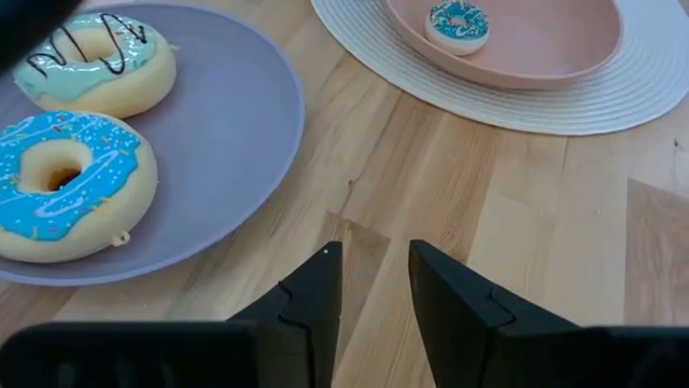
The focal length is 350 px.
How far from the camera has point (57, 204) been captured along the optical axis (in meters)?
0.155

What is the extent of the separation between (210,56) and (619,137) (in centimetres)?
30.2

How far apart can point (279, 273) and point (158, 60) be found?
0.148m

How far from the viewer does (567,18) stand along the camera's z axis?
1.000 ft

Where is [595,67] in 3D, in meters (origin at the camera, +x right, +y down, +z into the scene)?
(0.175, -0.093, 0.242)

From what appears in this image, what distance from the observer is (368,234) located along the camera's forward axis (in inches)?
7.80

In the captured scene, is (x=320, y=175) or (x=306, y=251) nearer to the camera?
(x=306, y=251)

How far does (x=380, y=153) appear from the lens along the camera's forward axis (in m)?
0.226

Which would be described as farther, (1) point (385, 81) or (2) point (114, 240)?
(1) point (385, 81)

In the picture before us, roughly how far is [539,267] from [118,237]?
0.224m

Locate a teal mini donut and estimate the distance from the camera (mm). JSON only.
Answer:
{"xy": [458, 25], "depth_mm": 262}

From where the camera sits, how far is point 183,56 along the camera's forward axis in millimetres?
244

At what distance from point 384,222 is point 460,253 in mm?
46

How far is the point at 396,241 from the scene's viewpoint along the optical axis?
0.197 metres

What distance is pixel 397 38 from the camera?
0.921 ft

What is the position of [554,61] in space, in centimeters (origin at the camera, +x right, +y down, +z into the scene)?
(16.3, -10.9, 27.2)

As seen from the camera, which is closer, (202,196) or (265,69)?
(202,196)

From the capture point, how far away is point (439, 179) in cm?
22.1

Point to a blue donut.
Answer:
(59, 184)
